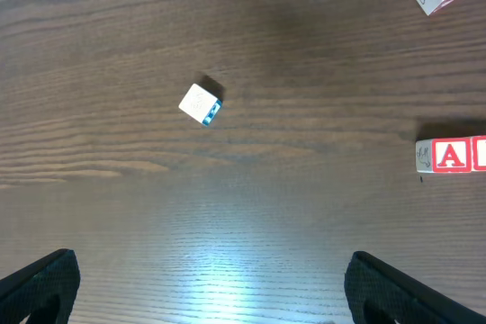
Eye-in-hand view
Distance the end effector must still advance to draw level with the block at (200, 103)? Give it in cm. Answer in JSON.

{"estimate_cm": 22.2}

